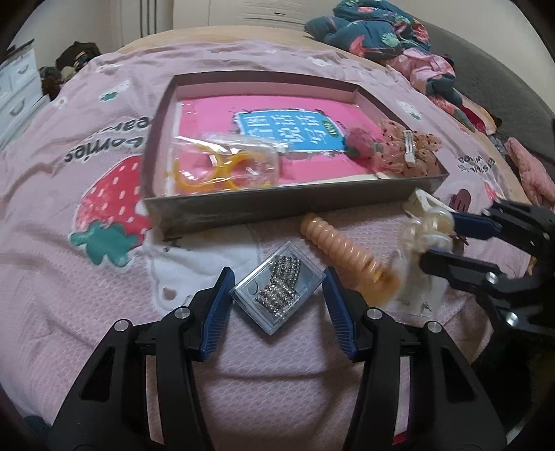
At what distance from the camera does the spot at pixel (154, 275) appear?

4.4 inches.

The spot at pixel (238, 340) nearer to the lens than the spot at pixel (392, 167)? Return a boolean.

True

How far is the spot at pixel (331, 48) beyond the spot at pixel (234, 155) as seen from the camera?

26.0 inches.

What's the camera's distance to the spot at pixel (144, 286)?

4.2 inches.

Depth reading at the spot at pixel (269, 127)?

8.6 inches.

